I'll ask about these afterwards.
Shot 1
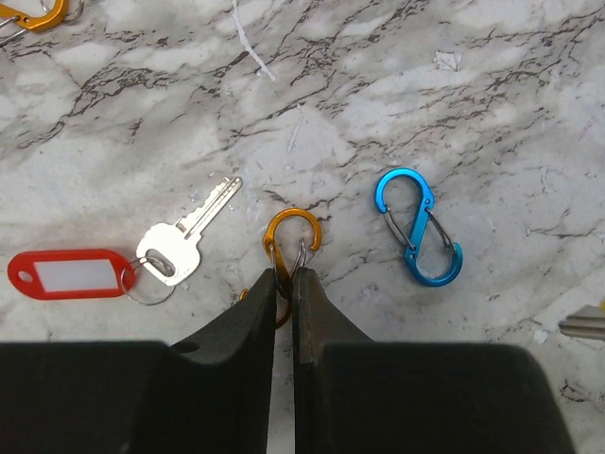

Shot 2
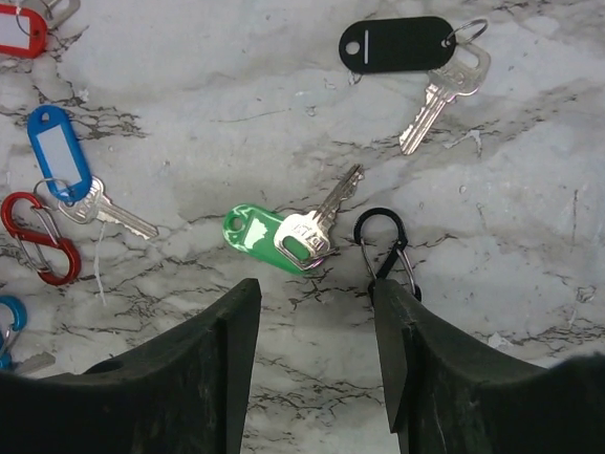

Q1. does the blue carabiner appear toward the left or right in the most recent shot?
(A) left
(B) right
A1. (A) left

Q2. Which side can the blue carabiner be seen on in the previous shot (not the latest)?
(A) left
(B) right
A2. (B) right

